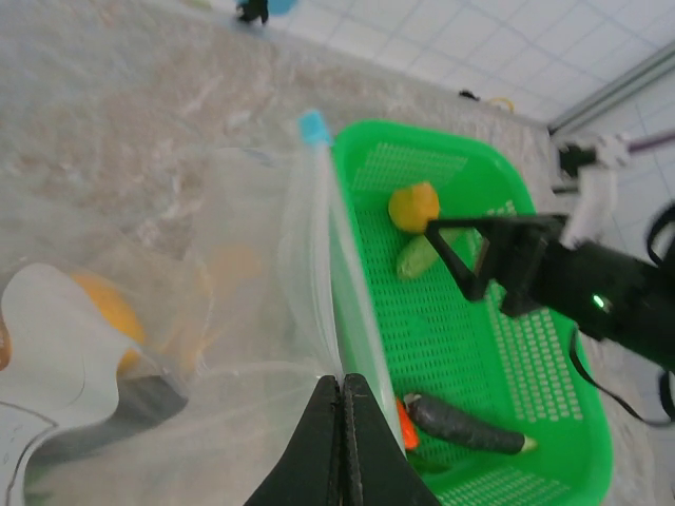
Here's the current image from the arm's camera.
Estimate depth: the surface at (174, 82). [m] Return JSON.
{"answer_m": 0.413}
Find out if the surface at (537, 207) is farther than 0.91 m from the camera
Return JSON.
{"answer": false}
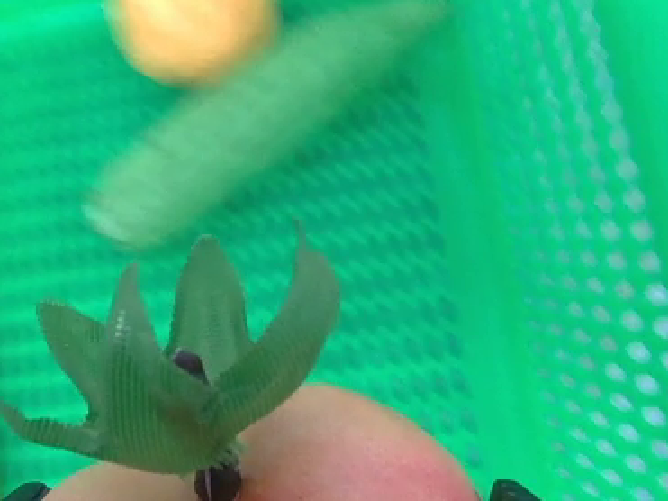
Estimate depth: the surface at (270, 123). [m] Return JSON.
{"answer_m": 0.218}
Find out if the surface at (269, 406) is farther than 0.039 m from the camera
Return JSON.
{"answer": true}
